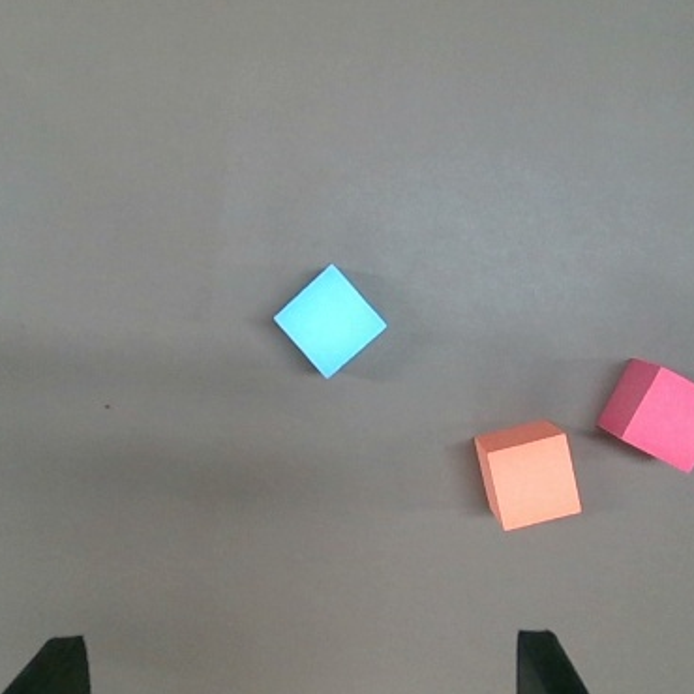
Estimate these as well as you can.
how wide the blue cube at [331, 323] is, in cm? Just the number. 6
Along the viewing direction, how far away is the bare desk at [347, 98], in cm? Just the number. 56
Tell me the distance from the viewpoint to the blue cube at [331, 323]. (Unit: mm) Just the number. 528
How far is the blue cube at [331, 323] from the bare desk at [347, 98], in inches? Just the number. 7
